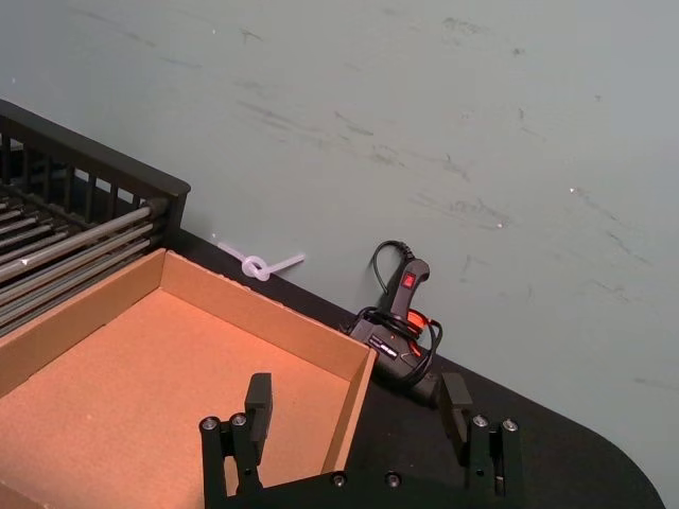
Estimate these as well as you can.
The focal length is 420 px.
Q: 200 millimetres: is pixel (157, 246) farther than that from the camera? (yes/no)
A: Yes
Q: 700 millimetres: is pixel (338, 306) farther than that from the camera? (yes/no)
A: No
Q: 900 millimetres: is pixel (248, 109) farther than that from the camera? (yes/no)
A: No
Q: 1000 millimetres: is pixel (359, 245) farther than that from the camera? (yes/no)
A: No
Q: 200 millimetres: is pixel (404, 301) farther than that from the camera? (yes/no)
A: Yes
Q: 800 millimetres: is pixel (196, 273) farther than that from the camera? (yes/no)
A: No
